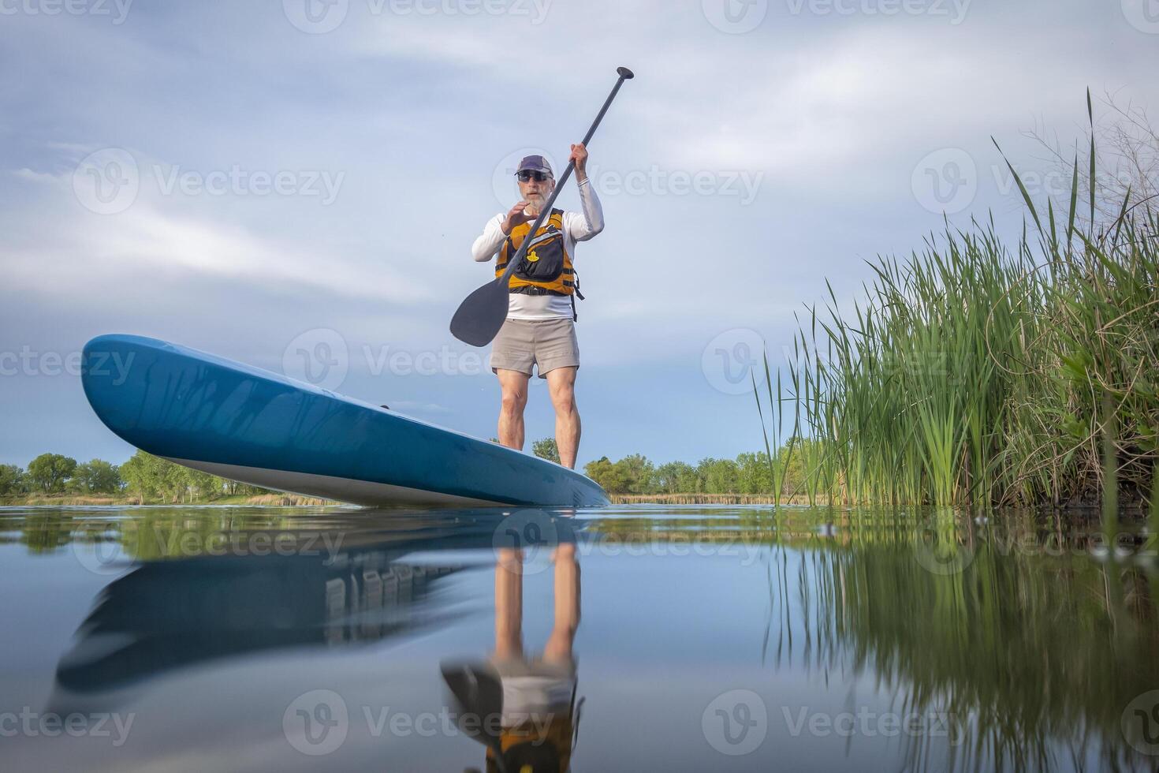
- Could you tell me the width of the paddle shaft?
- 3 centimeters
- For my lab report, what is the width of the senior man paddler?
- 41 centimeters
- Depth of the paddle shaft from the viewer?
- 488 centimeters
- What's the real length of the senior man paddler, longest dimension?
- 173 centimeters
